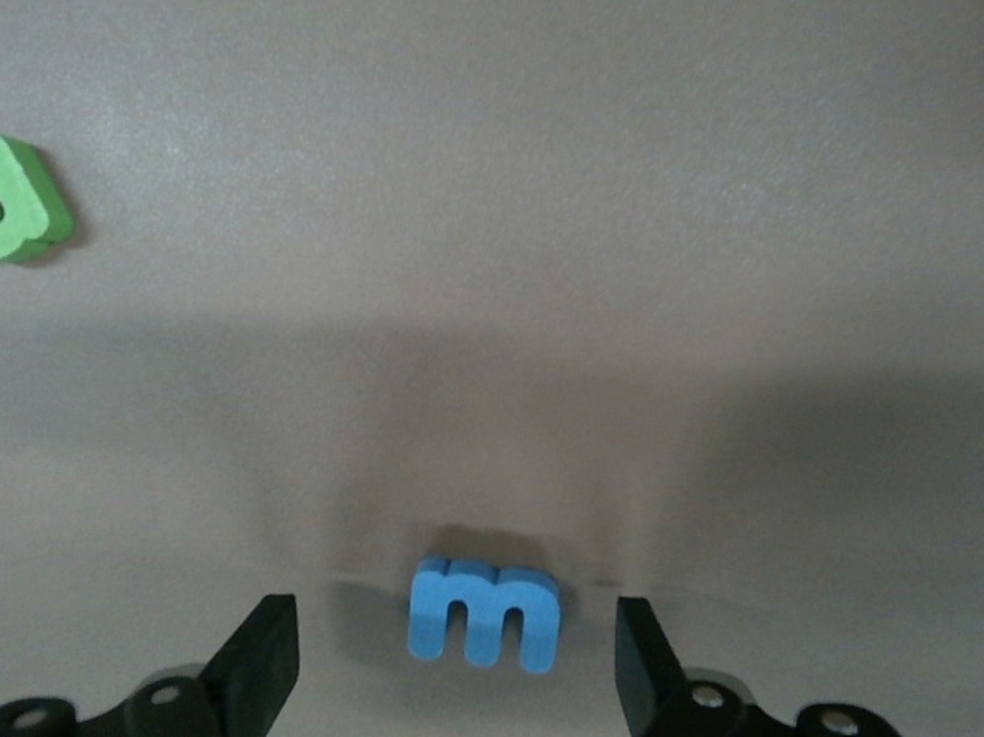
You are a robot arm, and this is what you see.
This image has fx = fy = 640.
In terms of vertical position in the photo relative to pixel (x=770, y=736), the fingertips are further up.
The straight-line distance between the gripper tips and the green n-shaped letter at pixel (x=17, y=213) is 14.3 centimeters.
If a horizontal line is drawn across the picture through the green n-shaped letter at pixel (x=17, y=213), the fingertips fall below it.
